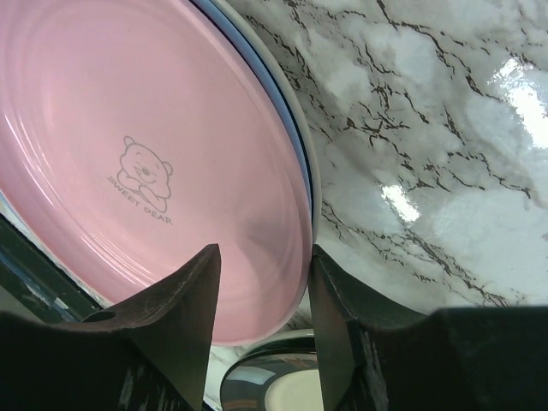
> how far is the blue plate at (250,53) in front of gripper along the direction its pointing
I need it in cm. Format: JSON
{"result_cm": 2.5}
